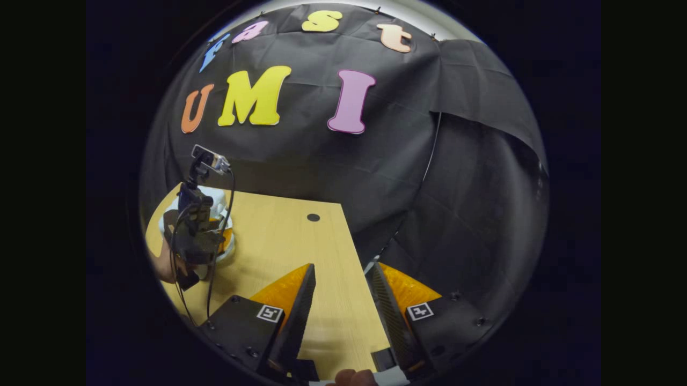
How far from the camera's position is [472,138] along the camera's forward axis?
590 millimetres

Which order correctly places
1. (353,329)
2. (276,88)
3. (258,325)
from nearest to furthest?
(258,325)
(353,329)
(276,88)

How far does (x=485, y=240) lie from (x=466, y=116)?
2.141 feet

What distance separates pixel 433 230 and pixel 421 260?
217 millimetres

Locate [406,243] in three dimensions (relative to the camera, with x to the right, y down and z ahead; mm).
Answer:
(408, 238, 1015)

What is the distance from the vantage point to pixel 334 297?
0.444m

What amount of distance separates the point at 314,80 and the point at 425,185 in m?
0.827

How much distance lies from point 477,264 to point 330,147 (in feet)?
2.982

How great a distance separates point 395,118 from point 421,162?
12.14 inches

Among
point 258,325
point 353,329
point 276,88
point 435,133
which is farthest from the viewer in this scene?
point 435,133

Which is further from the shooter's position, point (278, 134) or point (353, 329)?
point (278, 134)

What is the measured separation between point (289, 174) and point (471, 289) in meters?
1.076

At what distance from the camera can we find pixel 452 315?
0.060 m

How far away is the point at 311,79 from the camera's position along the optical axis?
56.3 cm

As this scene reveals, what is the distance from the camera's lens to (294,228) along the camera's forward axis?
680mm

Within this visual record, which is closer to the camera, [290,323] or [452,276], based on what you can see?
[290,323]

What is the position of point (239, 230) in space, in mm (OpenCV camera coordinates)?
(-378, 89, 586)

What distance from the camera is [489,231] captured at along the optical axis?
1.783 feet

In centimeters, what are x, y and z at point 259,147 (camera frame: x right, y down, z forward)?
(-36.4, -32.1, 69.7)

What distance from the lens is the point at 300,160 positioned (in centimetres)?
76.3

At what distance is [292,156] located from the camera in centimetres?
74.7

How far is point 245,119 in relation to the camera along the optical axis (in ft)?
2.014

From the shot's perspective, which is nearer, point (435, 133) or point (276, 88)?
point (276, 88)
